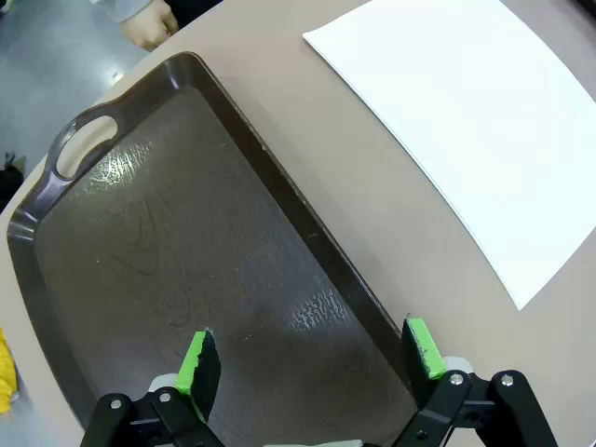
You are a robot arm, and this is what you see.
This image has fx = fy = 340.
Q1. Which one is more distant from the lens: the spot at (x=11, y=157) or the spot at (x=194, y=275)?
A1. the spot at (x=11, y=157)

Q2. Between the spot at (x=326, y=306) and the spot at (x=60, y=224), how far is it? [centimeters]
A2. about 27.1 cm

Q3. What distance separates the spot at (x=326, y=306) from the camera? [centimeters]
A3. about 23.2 cm

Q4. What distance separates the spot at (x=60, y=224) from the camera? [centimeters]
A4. about 28.0 cm

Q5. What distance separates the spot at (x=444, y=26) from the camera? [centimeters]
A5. about 25.6 cm

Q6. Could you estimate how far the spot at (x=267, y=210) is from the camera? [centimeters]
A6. about 24.8 cm

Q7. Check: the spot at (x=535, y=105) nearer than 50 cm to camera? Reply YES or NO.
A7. YES

